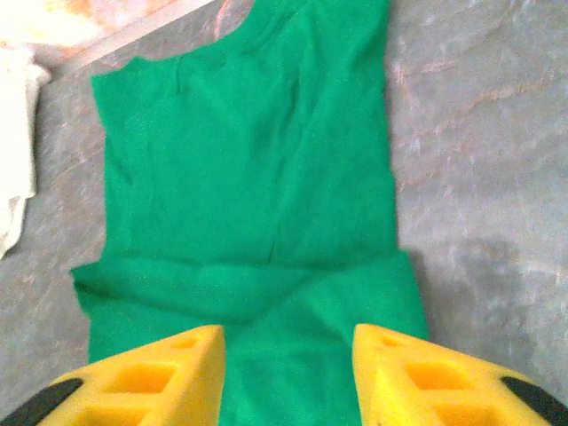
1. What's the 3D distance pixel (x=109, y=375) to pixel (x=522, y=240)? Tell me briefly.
Estimated: 6.7 inches.
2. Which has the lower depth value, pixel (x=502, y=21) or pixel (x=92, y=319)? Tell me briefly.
That would be pixel (x=502, y=21).
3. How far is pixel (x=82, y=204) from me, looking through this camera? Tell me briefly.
About 12.9 inches.
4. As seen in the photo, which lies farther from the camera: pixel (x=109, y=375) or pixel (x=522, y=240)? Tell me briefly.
Pixel (x=522, y=240) is farther.
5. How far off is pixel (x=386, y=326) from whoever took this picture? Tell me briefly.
It's about 6.9 inches away.
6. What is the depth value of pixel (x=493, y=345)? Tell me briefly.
The depth is 6.3 inches.
